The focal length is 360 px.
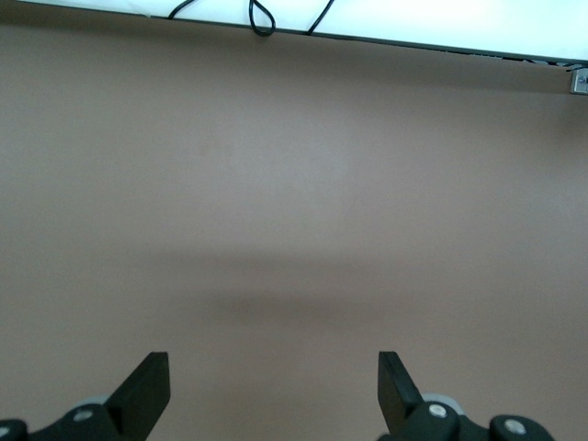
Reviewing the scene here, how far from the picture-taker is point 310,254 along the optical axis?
0.574m

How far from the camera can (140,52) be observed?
542 millimetres

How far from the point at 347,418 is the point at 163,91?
2.017ft

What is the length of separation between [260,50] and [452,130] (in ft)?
1.081

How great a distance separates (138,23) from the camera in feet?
1.766

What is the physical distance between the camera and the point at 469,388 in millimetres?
606

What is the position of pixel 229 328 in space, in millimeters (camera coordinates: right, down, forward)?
(-111, 170, 581)

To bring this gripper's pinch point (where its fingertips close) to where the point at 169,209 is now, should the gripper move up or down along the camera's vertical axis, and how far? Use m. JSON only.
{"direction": "up", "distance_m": 0.085}

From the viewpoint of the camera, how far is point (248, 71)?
55.0 centimetres

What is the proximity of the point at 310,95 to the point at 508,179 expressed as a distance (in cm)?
35.0

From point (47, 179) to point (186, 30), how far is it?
1.036ft

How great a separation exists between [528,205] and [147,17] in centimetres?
67.4

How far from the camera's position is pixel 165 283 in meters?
0.571

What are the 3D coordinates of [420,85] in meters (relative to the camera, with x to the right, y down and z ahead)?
(0.196, -0.220, 0.562)

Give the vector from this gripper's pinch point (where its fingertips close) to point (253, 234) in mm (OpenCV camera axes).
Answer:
(-59, -46, 404)

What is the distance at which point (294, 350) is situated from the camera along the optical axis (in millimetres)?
589

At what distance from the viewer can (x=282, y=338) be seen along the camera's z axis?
586 mm

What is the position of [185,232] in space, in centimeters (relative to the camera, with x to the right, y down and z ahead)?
(-17.7, 1.3, 56.5)

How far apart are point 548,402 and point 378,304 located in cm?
35.3

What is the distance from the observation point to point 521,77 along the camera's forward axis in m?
0.567

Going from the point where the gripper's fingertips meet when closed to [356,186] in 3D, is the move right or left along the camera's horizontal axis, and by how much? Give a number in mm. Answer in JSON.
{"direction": "right", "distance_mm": 106}

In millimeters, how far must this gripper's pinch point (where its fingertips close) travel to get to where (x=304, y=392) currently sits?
487
